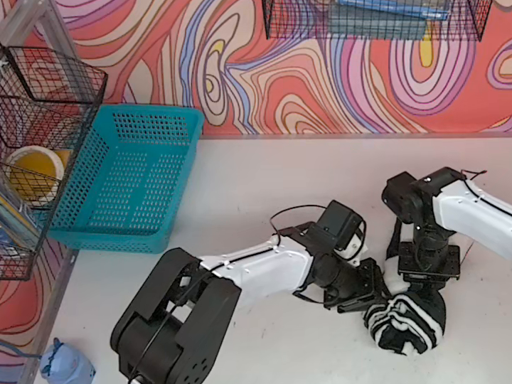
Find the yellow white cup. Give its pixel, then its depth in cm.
(35, 176), 71.6 cm
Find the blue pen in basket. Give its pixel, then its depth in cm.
(375, 3), 89.4 cm
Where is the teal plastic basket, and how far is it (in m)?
(124, 190), 1.129 m
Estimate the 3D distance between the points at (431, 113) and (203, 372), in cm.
85.8
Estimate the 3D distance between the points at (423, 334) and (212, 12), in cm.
71.9
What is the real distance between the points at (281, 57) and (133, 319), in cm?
71.4
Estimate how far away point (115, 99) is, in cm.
116.5
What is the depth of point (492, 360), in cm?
89.5
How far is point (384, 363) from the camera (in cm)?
89.1
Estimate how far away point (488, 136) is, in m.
1.265
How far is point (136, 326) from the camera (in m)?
0.525
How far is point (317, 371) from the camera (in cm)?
88.7
